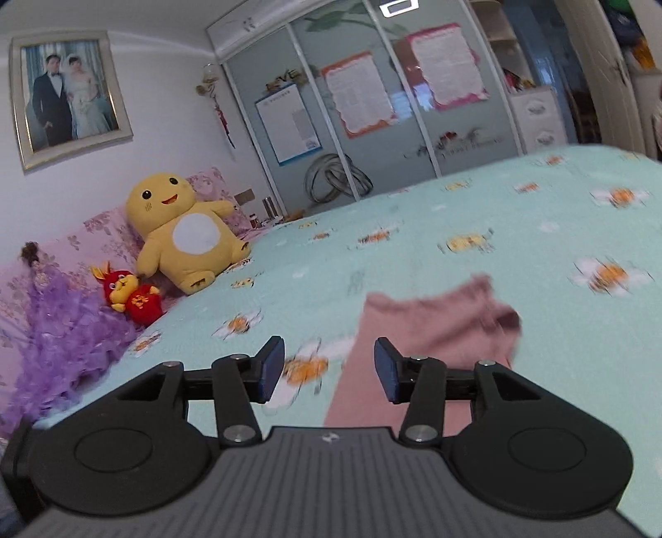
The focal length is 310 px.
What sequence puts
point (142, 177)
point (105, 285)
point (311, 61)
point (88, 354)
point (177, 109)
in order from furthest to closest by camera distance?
1. point (311, 61)
2. point (177, 109)
3. point (142, 177)
4. point (105, 285)
5. point (88, 354)

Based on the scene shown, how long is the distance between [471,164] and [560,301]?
6.487 feet

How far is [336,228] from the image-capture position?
122.2 centimetres

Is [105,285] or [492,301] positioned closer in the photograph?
[492,301]

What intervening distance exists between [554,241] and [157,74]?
239.7cm

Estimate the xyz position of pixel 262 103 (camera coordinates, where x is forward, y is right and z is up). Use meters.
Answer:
(2.286, -0.593, 1.421)

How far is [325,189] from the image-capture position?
250.2cm

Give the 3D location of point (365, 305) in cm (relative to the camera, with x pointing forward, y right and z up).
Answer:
(54.7, 5.9, -6.1)

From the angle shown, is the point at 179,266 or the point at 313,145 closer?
the point at 179,266

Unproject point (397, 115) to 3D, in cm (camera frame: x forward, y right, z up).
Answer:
(204.9, 48.1, 115.9)

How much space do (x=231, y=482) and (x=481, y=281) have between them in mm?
504

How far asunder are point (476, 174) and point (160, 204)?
54.16 inches

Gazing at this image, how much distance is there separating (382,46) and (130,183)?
195.0cm

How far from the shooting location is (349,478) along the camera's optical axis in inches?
1.72

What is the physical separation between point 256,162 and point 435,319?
2.429 metres

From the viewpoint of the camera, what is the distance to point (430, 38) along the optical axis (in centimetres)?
166.3

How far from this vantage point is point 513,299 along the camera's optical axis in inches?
16.67

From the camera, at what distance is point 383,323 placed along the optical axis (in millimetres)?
486

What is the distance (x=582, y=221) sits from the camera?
1.666ft

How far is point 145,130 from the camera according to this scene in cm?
150.5

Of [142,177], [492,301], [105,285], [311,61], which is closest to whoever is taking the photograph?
[492,301]

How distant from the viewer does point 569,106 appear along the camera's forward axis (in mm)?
2827

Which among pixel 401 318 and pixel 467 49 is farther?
pixel 467 49
